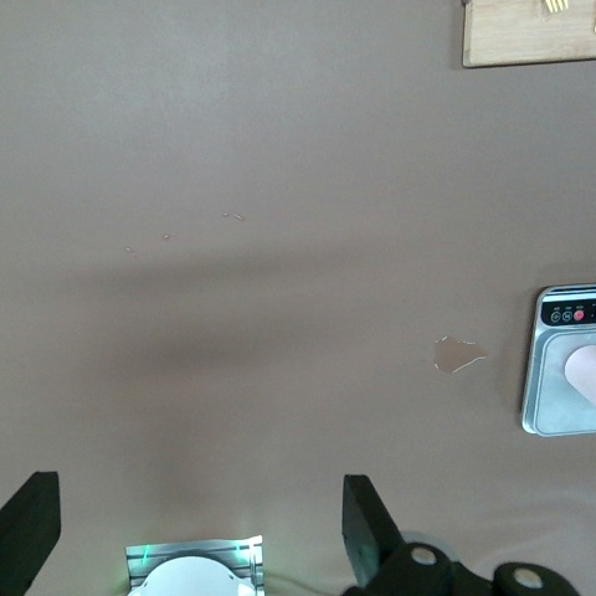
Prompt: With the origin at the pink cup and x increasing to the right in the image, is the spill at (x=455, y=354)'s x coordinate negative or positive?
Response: negative

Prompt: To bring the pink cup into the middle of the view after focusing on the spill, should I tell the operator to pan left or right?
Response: right

